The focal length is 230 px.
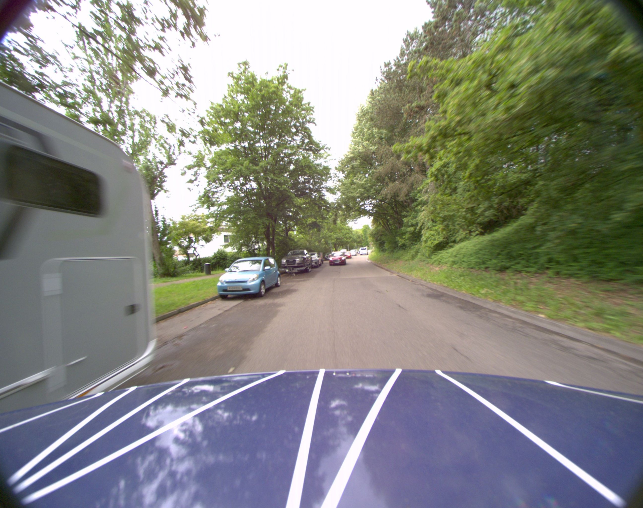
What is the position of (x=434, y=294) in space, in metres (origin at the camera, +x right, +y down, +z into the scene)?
(4.16, 1.39, 8.39)

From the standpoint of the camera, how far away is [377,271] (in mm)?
17344

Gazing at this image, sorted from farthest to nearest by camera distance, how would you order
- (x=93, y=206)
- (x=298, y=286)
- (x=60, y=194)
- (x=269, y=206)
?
(x=269, y=206), (x=298, y=286), (x=93, y=206), (x=60, y=194)

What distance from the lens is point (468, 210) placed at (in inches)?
302

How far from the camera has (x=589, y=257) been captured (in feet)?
16.7

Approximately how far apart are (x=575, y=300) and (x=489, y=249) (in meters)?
4.23

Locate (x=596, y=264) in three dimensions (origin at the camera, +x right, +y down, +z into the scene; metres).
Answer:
(5.92, 0.18, 4.87)

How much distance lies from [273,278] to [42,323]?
8.32m

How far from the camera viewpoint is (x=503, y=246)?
820 cm

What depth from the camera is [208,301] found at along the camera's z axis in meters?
8.29

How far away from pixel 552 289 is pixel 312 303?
6.36 meters

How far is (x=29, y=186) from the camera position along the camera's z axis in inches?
67.3

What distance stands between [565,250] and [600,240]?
1.81 meters

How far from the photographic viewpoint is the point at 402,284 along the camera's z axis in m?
11.0

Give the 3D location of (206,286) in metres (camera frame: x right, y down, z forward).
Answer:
(-6.11, 1.56, 11.84)

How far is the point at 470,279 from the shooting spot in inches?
322

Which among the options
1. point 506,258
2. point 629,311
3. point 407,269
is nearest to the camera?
point 629,311

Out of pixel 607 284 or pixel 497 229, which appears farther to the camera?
pixel 497 229

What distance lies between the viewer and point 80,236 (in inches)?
78.5

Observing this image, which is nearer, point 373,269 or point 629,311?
point 629,311

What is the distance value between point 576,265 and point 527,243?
6.37 feet

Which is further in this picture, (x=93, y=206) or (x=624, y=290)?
(x=624, y=290)

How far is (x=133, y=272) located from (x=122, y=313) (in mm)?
440
